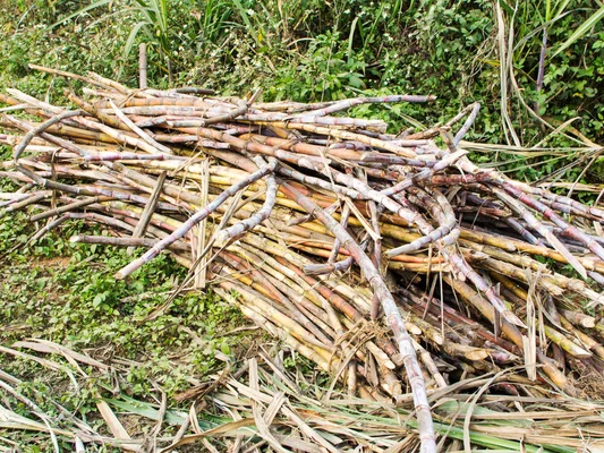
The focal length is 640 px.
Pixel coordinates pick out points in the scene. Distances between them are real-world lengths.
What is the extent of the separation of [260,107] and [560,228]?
170 cm

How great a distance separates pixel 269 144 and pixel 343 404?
1353 millimetres

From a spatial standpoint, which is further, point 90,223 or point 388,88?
point 388,88

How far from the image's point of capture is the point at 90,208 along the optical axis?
11.8 feet

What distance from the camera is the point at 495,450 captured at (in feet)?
6.89

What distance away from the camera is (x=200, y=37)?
16.6ft

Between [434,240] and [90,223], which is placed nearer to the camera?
[434,240]

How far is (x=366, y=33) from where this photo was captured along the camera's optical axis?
16.1 ft

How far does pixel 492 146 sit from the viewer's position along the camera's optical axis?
3.71 metres

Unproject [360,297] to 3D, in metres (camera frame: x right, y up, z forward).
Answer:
(0.25, -0.30, 2.71)

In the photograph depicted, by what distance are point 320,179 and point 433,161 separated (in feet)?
1.70

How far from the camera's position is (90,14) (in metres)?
5.94

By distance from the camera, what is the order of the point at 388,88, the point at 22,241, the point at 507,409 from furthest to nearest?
1. the point at 388,88
2. the point at 22,241
3. the point at 507,409

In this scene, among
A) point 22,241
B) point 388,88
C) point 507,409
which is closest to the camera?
point 507,409

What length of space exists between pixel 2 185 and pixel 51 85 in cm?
89

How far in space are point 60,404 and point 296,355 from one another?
99cm

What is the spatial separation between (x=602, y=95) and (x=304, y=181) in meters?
2.32

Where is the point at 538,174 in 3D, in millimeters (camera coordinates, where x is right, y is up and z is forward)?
(1497, 326, 3997)

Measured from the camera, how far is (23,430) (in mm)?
2491

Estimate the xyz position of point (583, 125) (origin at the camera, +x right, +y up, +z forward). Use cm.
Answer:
(183, 66, 411)

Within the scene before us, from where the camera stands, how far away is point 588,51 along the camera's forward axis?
162 inches

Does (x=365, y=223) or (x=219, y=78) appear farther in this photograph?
(x=219, y=78)

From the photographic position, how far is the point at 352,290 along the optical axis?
9.00 ft
